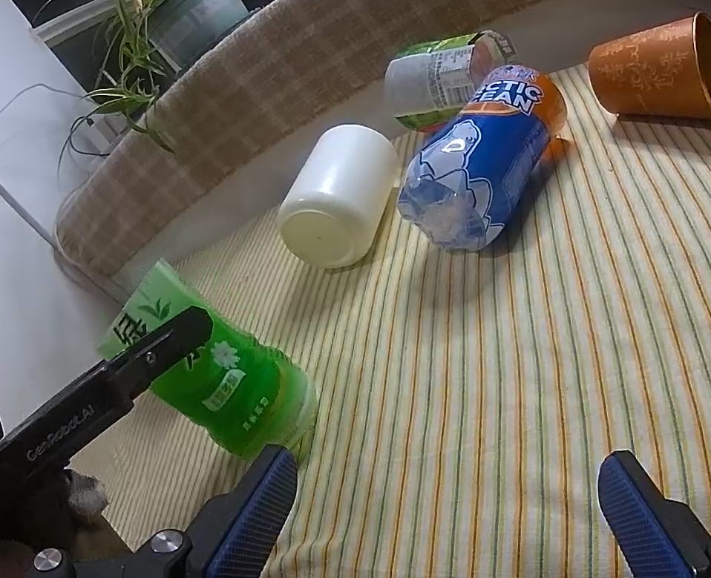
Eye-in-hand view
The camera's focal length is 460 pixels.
the point at (551, 565) to the green cup near (215, 380) dist ... 0.171 m.
the point at (83, 349) range from camera ... 0.677 m.
depth of the green cup near (215, 380) ... 0.216 m.
the point at (660, 467) camera depth ... 0.130 m.
depth of the point at (542, 536) ... 0.141 m.
the point at (430, 507) distance from lens ... 0.179 m.
the point at (692, 525) depth ... 0.062 m.
the point at (59, 372) depth ... 0.621 m.
